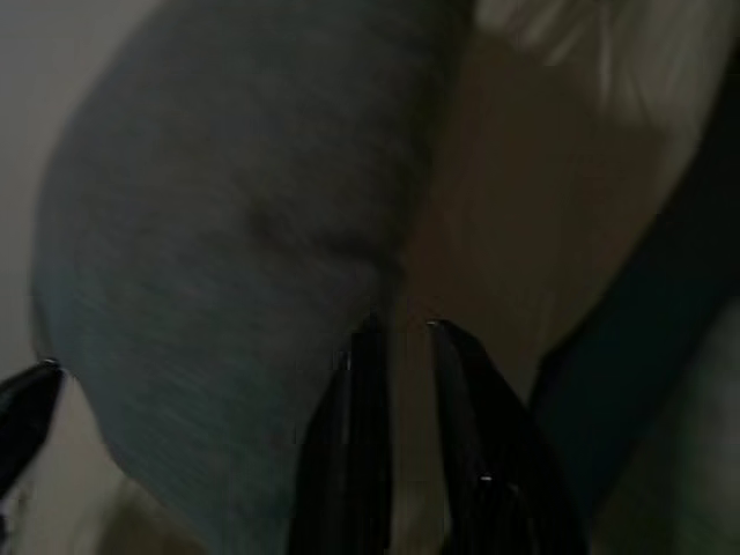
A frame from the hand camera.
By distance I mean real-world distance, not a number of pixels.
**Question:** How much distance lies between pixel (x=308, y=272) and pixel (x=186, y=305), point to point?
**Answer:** 3.7 centimeters

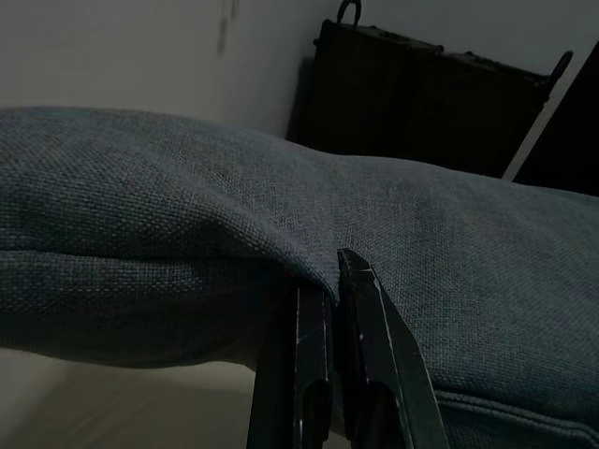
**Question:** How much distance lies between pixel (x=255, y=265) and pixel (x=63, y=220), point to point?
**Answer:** 3.7 centimeters

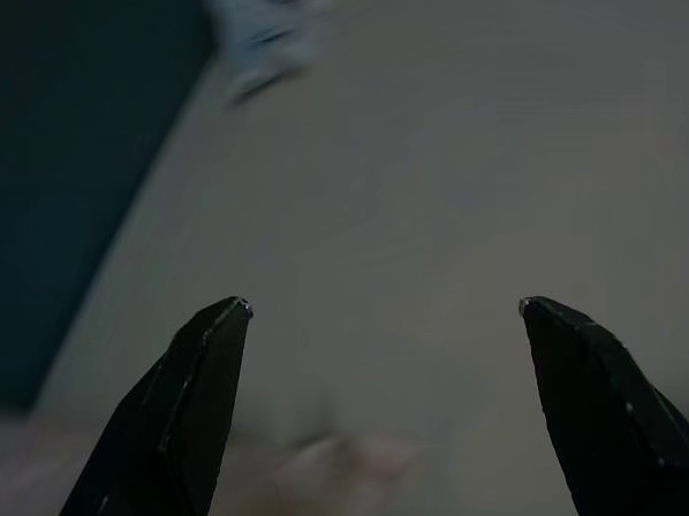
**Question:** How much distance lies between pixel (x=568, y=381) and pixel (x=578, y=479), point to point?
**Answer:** 1.7 centimeters

